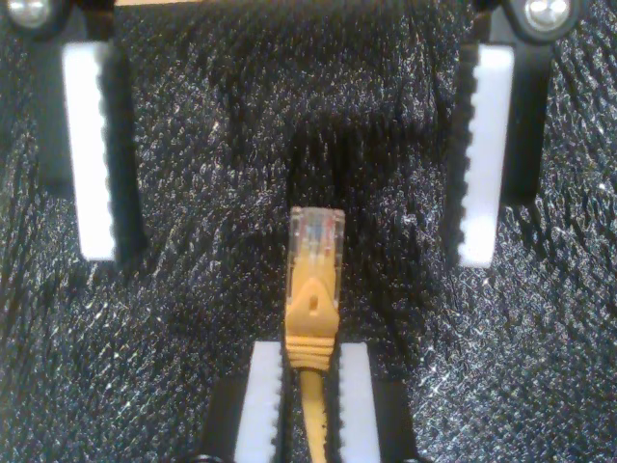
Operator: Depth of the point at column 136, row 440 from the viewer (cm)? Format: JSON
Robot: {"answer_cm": 38.1}
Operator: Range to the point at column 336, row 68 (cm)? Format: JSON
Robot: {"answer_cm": 38.2}
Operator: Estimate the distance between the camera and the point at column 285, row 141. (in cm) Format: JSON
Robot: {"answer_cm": 38.3}
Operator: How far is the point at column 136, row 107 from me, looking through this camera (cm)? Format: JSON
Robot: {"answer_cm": 39.5}
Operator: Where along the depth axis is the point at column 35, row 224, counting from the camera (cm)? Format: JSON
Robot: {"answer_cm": 39.9}
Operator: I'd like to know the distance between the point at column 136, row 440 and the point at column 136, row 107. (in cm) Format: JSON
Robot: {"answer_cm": 21.8}
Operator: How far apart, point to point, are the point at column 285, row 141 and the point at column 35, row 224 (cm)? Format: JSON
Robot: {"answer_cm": 17.9}
